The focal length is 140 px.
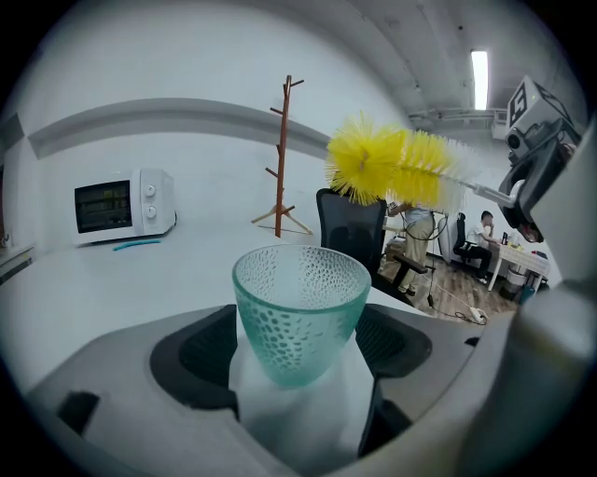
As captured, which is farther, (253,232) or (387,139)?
(253,232)

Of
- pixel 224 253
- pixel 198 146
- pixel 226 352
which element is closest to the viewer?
pixel 226 352

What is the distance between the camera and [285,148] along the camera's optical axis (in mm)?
995

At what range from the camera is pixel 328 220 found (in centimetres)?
94.5

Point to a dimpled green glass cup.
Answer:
(300, 312)

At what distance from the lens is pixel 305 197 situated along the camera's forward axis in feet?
3.96

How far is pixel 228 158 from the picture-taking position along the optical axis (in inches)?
31.46

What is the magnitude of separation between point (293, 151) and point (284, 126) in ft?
1.15

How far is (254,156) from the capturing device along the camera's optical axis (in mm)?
886

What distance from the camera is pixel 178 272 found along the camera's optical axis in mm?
219

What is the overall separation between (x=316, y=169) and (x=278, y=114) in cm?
57.3

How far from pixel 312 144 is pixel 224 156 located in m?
0.75

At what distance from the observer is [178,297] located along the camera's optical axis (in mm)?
157

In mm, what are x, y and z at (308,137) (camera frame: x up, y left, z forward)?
(857, -80, 1046)

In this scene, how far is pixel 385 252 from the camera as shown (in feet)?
7.60

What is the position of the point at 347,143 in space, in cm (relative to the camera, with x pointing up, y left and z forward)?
(7.1, -3.7, 9.2)

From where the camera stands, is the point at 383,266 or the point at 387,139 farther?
the point at 383,266

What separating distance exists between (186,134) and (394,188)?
1.10 m
